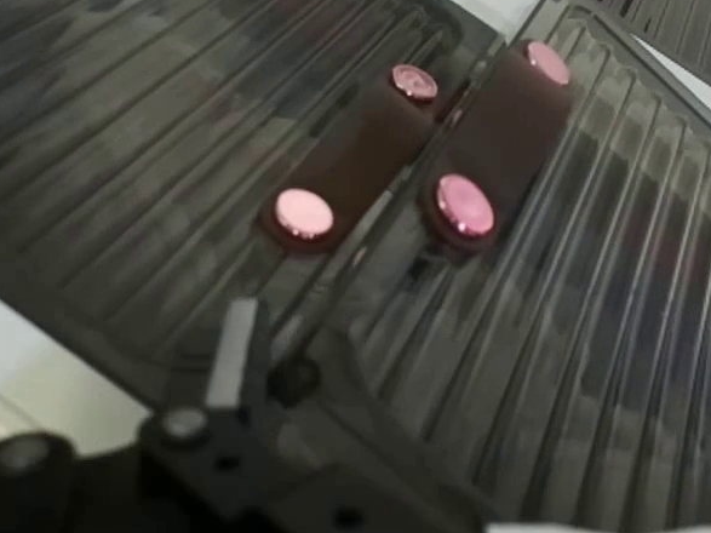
**Need the closer of the spot at <239, 420> and the spot at <626, 302> to the camera.**
spot at <239, 420>

**Less than 30 centimetres from the camera: is that where the spot at <229, 268> is? (Y/N)**
Y.

**Tell me the distance between the spot at <84, 105> and the spot at <73, 127>. I need it in centimetres. Leave out the unit.**
0.9

**Find the distance between the spot at <84, 105> and the camera. I need it in centimetres. Leave out the unit.**
21.0

**What's the distance from my viewpoint to the spot at <67, 270> (centimetres)? Leave out the unit.**
17.7

**I want to know how far the spot at <229, 268> is from the spot at <239, 420>. I need it in centimetres. Leave out the unit.**
7.7

**At what distance from the camera does the spot at <227, 204> appear (centimetres)? Leave out the unit.**
20.8

**Work out how far the spot at <73, 127> is from the camera's viewpoint. I need it in centimetres. Leave out the unit.**
20.4

